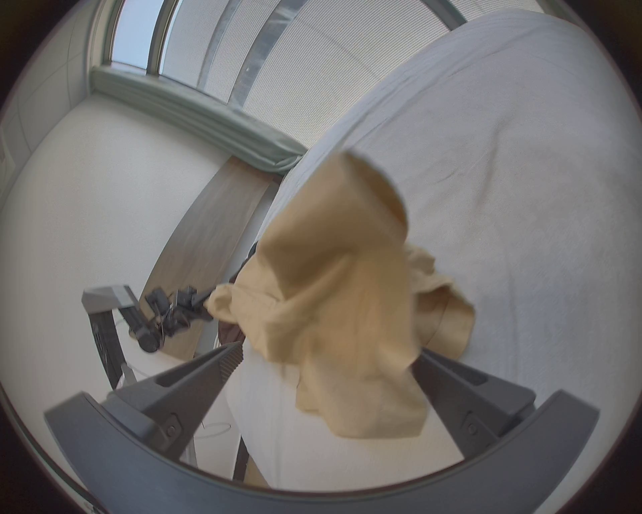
<question>Find the depth of pixel <196, 307>. Roughly is fine.</question>
<answer>That's 0.34 meters.</answer>
<question>How much farther than pixel <173, 287> is pixel <187, 171> from the camera? Roughly is fine.</question>
<answer>Looks like 0.22 meters.</answer>
<question>Depth comparison between pixel <455, 165> and pixel <408, 132>: which is farther?</question>
<answer>That's pixel <408, 132>.</answer>
<question>Distance from pixel <455, 165> to pixel <408, 132>? Roughly is fine.</question>
<answer>Around 0.15 meters, point to point.</answer>
<question>I want to know how far pixel <360, 117> is from the camera. Roughly is fine.</question>
<answer>Pixel <360, 117> sits about 0.52 meters away.</answer>
